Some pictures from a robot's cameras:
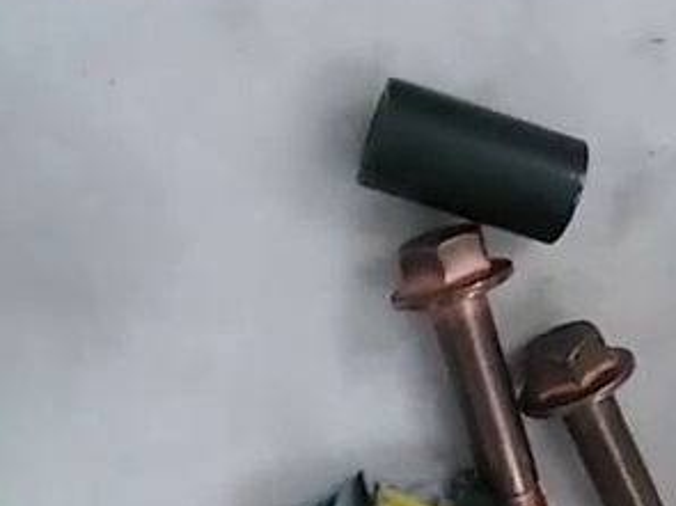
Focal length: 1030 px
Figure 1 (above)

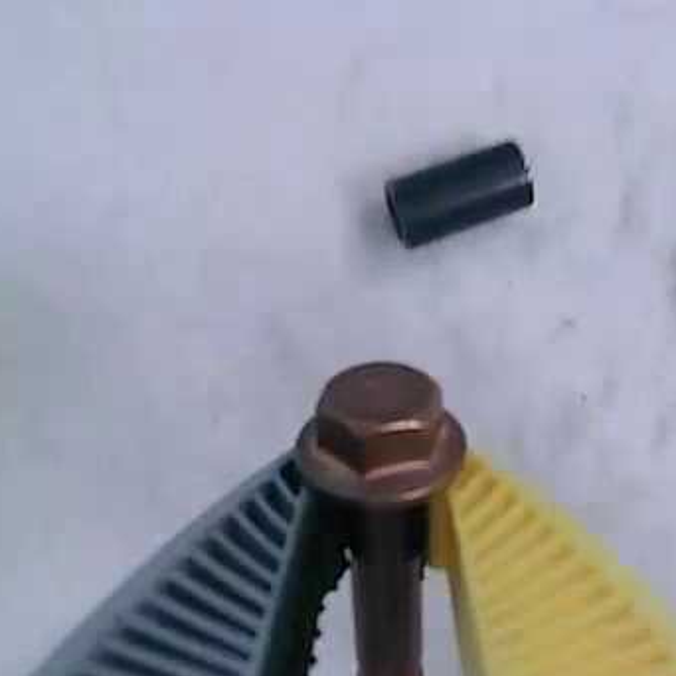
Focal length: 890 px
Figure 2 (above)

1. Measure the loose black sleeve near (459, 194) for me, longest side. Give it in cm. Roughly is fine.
Around 4 centimetres, longest side.
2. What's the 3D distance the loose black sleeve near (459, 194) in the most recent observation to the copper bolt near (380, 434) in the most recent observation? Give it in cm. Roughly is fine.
Just about 12 centimetres.
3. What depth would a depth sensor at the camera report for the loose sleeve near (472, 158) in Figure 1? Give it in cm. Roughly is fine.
Its depth is about 17 centimetres.
